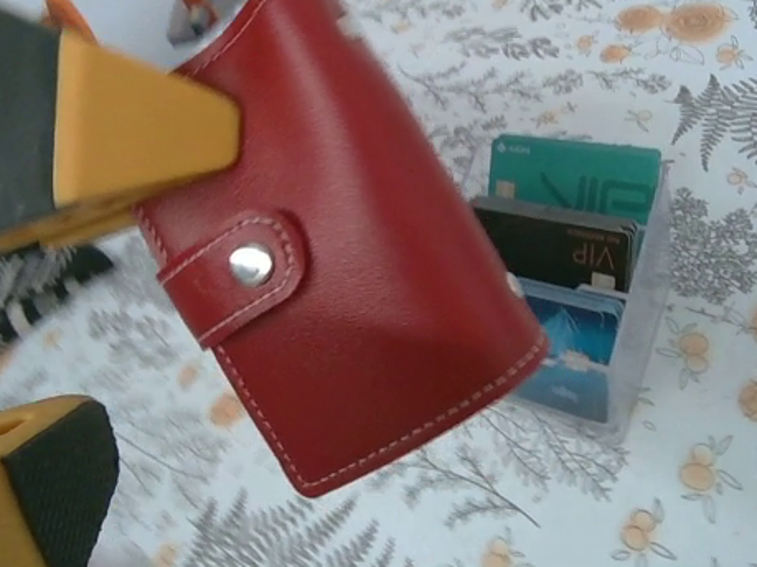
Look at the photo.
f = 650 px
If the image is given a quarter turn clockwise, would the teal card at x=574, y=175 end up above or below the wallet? below
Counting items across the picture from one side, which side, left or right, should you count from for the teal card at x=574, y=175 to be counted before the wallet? right
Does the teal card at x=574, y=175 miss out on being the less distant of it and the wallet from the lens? yes
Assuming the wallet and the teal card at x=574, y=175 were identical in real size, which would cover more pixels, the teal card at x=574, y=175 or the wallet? the wallet
